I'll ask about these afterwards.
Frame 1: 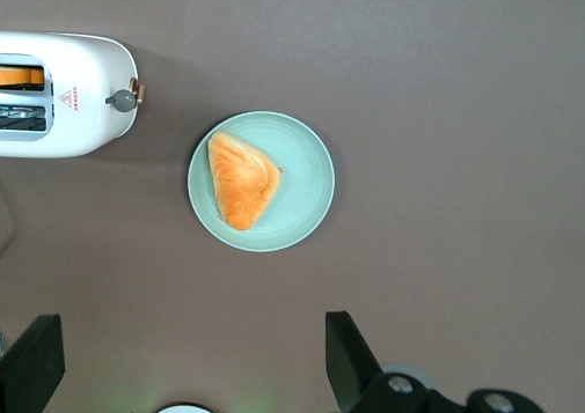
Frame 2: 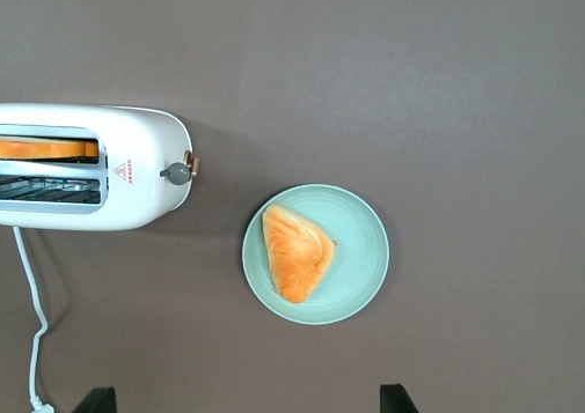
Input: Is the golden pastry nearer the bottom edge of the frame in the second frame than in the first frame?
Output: yes
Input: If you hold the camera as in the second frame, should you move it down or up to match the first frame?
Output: down
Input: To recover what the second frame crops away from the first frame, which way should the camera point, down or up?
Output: down
